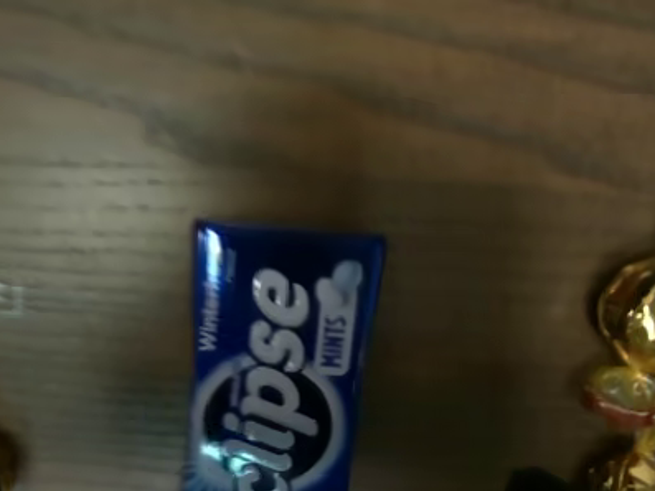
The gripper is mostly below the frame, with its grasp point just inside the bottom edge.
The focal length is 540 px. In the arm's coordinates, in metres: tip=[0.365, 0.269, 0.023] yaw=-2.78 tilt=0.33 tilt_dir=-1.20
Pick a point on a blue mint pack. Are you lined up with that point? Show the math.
Blue mint pack: pixel (278, 419)
Spot straight below the gripper: (259, 447)
Error right in the picture ≈ 0.003 m
Error up in the picture ≈ 0.006 m
Picture right, in the arm's axes = (cos(yaw), sin(yaw)) = (cos(-2.78), sin(-2.78)) = (-0.935, -0.354)
Picture up, in the arm's axes = (-sin(yaw), cos(yaw)) = (0.354, -0.935)
Move = error right × picture right + error up × picture up = 0.003 × (-0.935, -0.354) + 0.006 × (0.354, -0.935) = (-0.001, -0.007) m
Target = tip + move = (0.365, 0.269) + (-0.001, -0.007) = (0.364, 0.262) m
Length of the move = √((-0.001)² + (-0.007)²) = 0.007 m
Lined up (within 0.02 m)? 0.007 < 0.02, so yes
